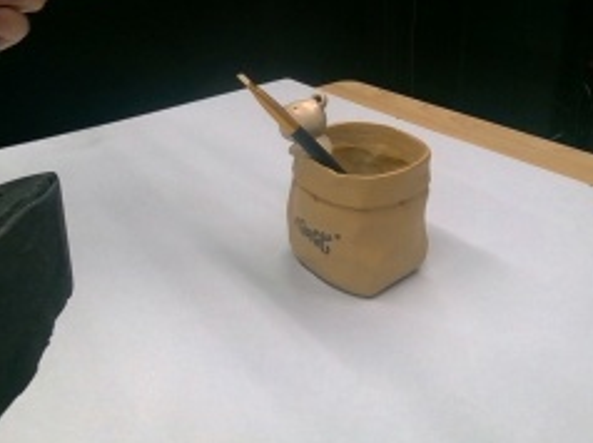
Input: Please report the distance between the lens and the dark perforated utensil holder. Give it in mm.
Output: The camera can't see the dark perforated utensil holder from here.
Input: For my lab report, what is the width of the holder? Give it in mm.
Output: Around 78 millimetres across.
